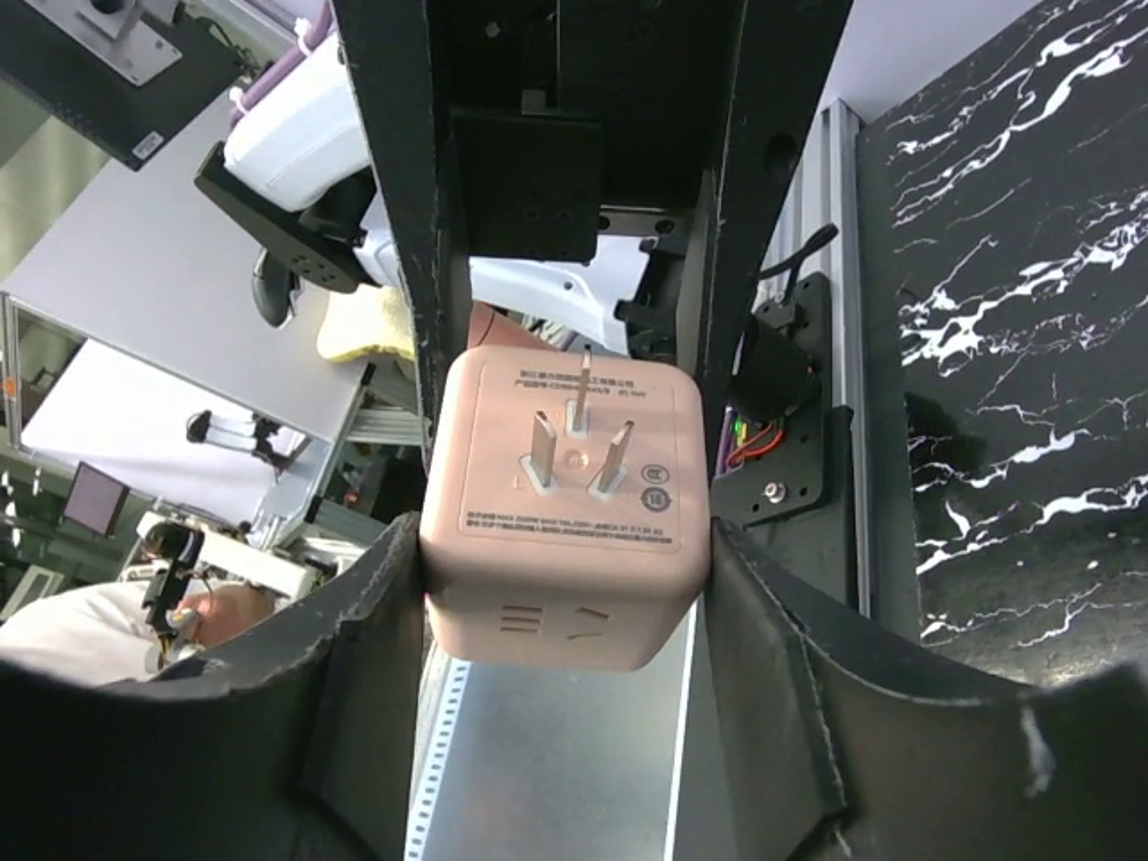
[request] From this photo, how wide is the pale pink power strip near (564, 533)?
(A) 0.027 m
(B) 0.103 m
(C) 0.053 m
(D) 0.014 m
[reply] (C)
